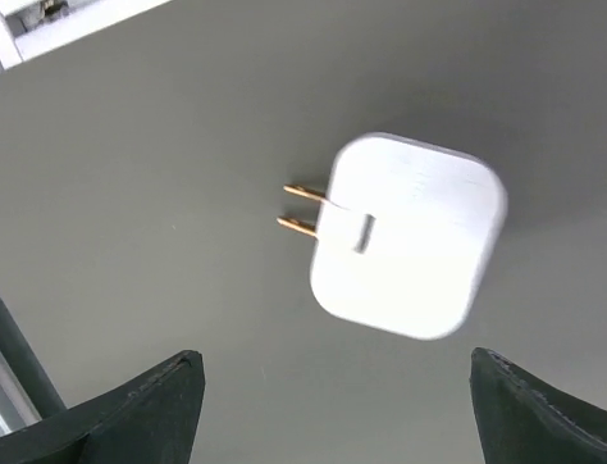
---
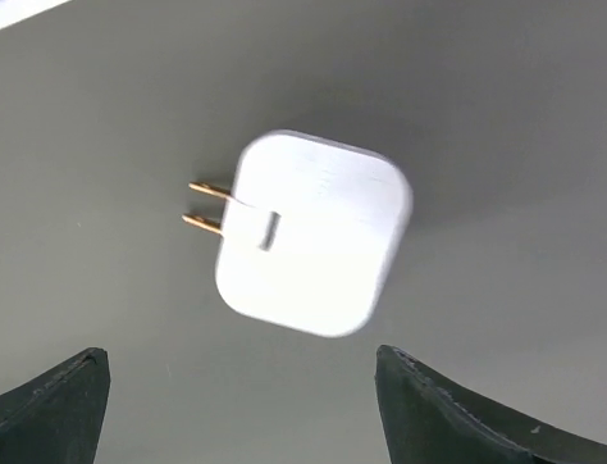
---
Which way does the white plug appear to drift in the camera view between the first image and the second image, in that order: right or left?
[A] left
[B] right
[A]
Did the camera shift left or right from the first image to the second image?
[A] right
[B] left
[A]
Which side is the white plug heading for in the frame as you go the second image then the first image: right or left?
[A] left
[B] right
[B]
